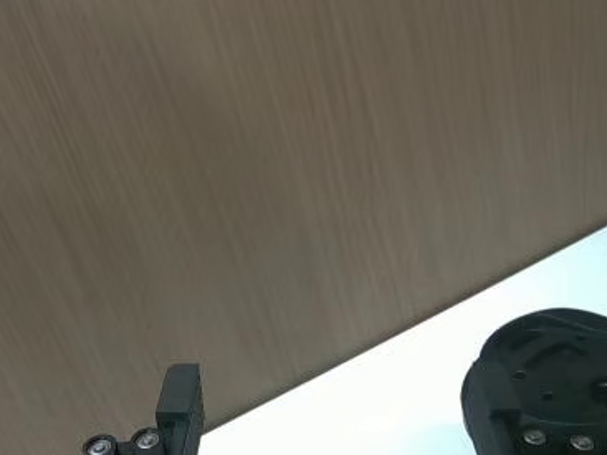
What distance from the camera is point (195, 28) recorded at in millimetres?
381

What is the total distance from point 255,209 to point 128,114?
0.328 ft

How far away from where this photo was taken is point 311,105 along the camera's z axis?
423 mm

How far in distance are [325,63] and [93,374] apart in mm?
247

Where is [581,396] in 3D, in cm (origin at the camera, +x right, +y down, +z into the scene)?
(10.4, 6.3, 23.9)

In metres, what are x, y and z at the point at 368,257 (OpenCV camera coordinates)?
(0.047, 0.022, 0.473)

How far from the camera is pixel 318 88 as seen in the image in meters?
0.422

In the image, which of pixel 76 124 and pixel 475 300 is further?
pixel 475 300

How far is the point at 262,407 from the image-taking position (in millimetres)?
468

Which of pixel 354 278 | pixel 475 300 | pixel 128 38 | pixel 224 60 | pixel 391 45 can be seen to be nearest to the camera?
pixel 128 38

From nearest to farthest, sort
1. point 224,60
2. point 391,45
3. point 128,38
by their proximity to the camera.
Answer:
1. point 128,38
2. point 224,60
3. point 391,45

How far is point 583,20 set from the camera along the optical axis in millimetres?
499

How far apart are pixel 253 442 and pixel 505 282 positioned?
0.241m

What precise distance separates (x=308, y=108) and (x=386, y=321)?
0.579 ft

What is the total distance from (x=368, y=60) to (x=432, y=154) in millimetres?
87

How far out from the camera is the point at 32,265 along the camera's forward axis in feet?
1.238

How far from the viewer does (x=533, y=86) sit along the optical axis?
1.625 ft

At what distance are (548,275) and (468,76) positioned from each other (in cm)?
17.3

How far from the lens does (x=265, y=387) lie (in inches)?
18.36

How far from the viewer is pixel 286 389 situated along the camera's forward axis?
0.475 m

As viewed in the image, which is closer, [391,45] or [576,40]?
[391,45]

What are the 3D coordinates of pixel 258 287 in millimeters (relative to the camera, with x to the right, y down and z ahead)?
(-30, 41, 443)

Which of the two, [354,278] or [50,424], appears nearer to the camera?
[50,424]
